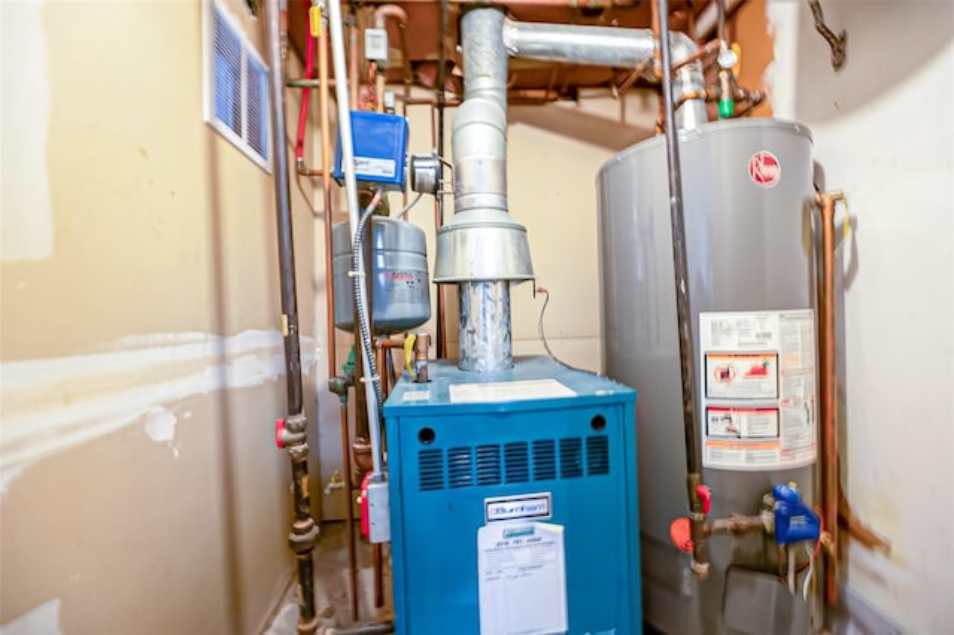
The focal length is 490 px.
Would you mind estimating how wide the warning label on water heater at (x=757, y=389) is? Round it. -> around 0.3 m
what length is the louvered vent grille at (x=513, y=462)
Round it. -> around 0.4 m
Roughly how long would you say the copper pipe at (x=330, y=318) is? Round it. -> around 2.0 m
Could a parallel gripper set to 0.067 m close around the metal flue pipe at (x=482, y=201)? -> no
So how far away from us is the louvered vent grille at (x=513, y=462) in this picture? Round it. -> around 1.1 m
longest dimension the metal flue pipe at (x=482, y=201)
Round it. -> around 1.1 m
